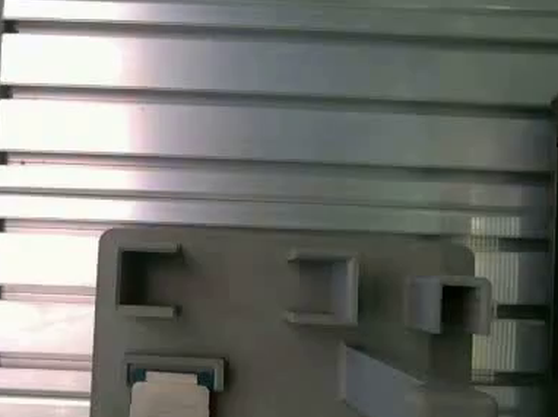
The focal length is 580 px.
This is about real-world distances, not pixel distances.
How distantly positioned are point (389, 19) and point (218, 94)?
0.368ft

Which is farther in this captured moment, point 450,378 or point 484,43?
point 484,43

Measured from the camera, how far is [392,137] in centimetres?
36.0

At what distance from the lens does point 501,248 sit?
14.24 inches

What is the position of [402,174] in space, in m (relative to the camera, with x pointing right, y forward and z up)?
(0.072, 0.359, 0.020)

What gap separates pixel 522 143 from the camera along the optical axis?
370 millimetres

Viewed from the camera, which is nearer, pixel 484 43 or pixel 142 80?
pixel 142 80

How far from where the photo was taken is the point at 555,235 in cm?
34.7

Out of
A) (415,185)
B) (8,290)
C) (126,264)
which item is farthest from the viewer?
(415,185)

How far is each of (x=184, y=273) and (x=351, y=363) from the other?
10.5 centimetres

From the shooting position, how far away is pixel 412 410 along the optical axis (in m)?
0.203

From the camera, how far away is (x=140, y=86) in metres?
0.345

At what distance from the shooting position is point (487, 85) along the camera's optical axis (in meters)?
0.371

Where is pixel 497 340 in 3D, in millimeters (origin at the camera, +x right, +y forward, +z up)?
(128, 354, -78)

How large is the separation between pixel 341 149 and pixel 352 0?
0.091 metres

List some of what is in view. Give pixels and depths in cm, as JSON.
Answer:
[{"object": "cpu", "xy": [170, 416], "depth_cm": 30.4}, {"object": "grey fixture", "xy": [265, 341], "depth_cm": 33.0}]

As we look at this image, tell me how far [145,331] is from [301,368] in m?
0.092

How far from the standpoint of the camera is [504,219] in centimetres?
36.3
